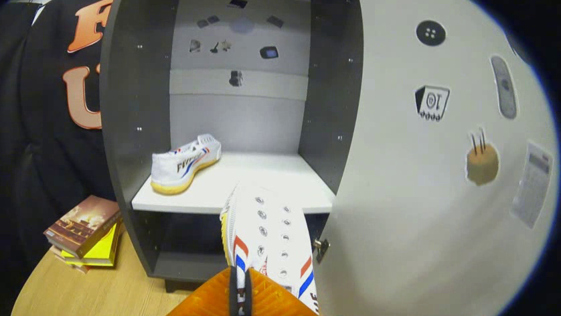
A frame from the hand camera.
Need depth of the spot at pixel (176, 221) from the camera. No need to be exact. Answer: It's 46 cm away.
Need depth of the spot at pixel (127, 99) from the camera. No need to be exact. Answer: It's 25 cm away.
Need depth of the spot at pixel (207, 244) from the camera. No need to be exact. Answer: It's 41 cm away.
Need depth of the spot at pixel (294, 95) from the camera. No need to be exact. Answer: It's 54 cm away.
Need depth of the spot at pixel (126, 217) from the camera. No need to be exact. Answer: It's 25 cm away.
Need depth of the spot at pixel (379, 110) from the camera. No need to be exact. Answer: It's 25 cm away.
